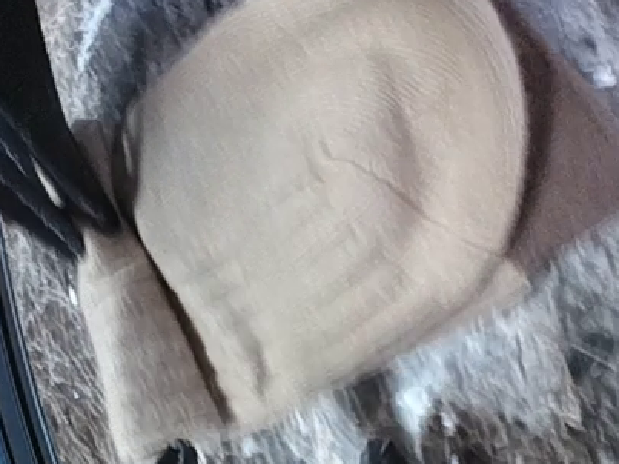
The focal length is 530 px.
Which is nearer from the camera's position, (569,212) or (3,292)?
(569,212)

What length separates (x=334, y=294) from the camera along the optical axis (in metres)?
0.10

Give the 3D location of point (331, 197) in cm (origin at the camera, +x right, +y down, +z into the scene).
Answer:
(0.4, -0.6, 9.6)

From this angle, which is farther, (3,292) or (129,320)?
(3,292)

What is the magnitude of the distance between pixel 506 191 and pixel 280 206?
0.140 ft

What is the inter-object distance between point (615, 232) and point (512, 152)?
23 mm

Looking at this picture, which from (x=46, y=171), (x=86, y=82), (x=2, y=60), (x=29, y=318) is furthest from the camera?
(x=29, y=318)

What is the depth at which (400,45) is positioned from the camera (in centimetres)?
9.0

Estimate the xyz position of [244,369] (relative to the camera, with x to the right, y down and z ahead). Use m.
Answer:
(-0.014, 0.030, 0.111)

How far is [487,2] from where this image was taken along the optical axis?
0.09 meters

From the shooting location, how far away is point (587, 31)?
0.267 ft

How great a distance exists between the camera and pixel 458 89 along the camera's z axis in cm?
8.6

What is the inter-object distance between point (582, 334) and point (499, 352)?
1.6 cm

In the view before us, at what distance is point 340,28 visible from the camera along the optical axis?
3.74 inches

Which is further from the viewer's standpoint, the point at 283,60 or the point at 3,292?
the point at 3,292

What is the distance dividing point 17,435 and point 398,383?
172 mm

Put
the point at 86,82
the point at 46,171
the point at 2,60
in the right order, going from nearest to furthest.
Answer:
1. the point at 2,60
2. the point at 46,171
3. the point at 86,82

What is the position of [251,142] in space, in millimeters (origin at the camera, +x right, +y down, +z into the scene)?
(-12, -18, 106)

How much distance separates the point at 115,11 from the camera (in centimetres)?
14.6

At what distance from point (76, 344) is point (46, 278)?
1.06 inches

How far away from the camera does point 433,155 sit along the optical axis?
0.288 feet

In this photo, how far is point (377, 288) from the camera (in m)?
0.09

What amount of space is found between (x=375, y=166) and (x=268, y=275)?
0.03 meters
